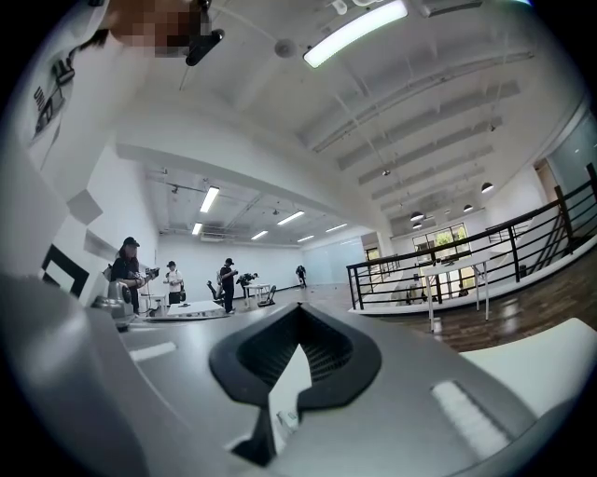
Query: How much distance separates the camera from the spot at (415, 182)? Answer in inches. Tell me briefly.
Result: Relative to the camera, the spot at (415, 182) sits at a depth of 151.9 inches.
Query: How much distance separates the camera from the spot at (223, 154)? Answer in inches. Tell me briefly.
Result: Relative to the camera, the spot at (223, 154) sits at a depth of 48.2 inches.
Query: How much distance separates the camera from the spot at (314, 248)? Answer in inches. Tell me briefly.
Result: Relative to the camera, the spot at (314, 248) sits at a depth of 239.7 inches.
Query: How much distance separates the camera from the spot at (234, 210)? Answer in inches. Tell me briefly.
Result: Relative to the camera, the spot at (234, 210) sits at a depth of 165.9 inches.
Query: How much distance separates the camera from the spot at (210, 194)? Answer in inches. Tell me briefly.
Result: Relative to the camera, the spot at (210, 194) sits at a depth of 96.1 inches.
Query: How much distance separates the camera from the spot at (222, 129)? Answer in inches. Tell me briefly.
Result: Relative to the camera, the spot at (222, 129) sits at a depth of 49.0 inches.
